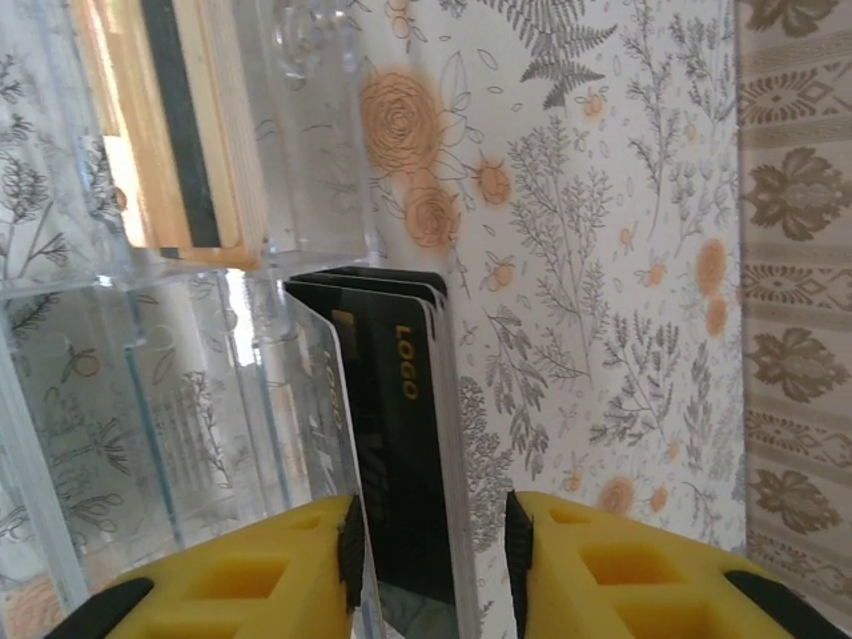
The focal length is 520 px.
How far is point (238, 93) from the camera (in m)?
0.091
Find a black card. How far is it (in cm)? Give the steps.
Pixel: (382, 329)
Edges: (353, 289), (453, 601)
Size in pixels = √((453 - 353)² + (601 - 289)²) = 328 px
Real size ≈ 7.1 cm
Depth = focal length · real size / size in pixels = 520 · 7.1 / 328 = 11.3 cm
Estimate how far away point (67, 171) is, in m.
0.157
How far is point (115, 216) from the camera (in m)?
0.166
